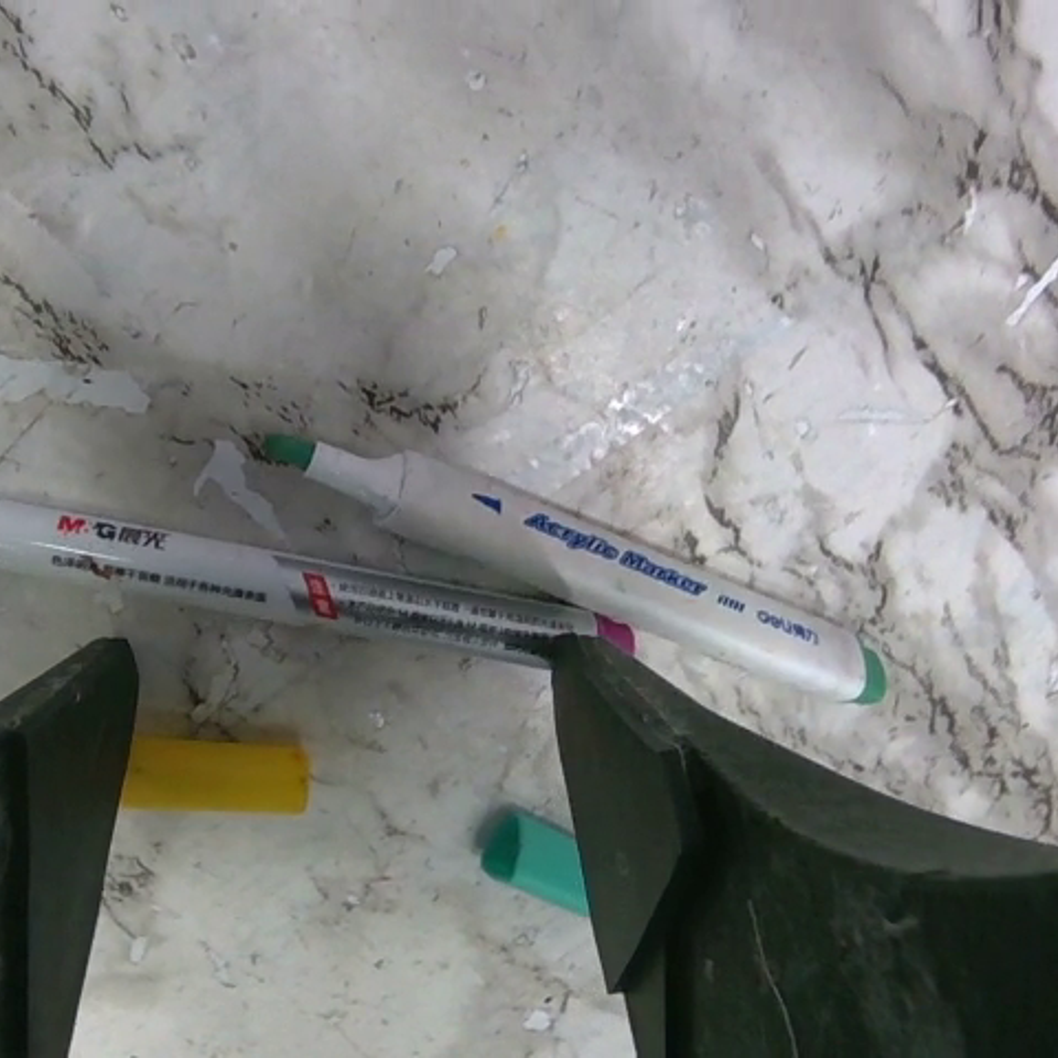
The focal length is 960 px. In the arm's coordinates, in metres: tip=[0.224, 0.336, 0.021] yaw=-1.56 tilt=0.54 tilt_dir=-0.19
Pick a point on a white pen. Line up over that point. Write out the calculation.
White pen: at (217, 574)
Where the gripper would land: (342, 634)
Offset right in the image ≈ -0.019 m
Offset up in the image ≈ 0.014 m
Image right, in the arm's axes = (cos(yaw), sin(yaw)) = (cos(-1.56), sin(-1.56)) = (0.011, -1.000)
Image up, in the arm's axes = (-sin(yaw), cos(yaw)) = (1.000, 0.011)
Move = offset right × image right + offset up × image up = -0.019 × (0.011, -1.000) + 0.014 × (1.000, 0.011) = (0.014, 0.019) m
Target = tip + move = (0.224, 0.336) + (0.014, 0.019) = (0.238, 0.355) m
Distance to move = √(0.014² + 0.019²) = 0.024 m
Already lined up (within 0.02 m)? 0.024 ≥ 0.02, so no
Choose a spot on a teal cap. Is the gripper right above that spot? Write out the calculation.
Teal cap: at (530, 854)
Where the gripper would land: (342, 634)
Offset right in the image ≈ 0.032 m
Offset up in the image ≈ -0.041 m
Image right, in the arm's axes = (cos(yaw), sin(yaw)) = (cos(-1.56), sin(-1.56)) = (0.011, -1.000)
Image up, in the arm's axes = (-sin(yaw), cos(yaw)) = (1.000, 0.011)
Move = offset right × image right + offset up × image up = 0.032 × (0.011, -1.000) + (-0.041) × (1.000, 0.011) = (-0.041, -0.032) m
Target = tip + move = (0.224, 0.336) + (-0.041, -0.032) = (0.183, 0.304) m
Distance to move = √((-0.041)² + (-0.032)²) = 0.052 m
Lined up (within 0.02 m)? 0.052 ≥ 0.02, so no
